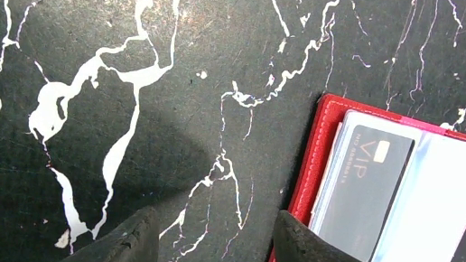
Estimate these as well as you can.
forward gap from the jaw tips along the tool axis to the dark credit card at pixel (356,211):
3.2 centimetres
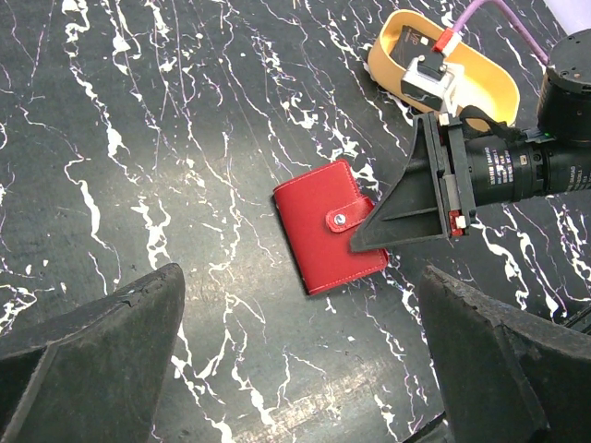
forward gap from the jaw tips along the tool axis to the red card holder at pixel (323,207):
15.8 centimetres
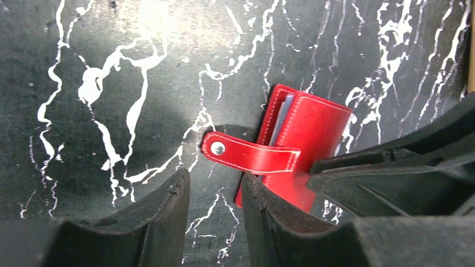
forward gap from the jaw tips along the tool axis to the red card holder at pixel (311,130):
5.5 centimetres
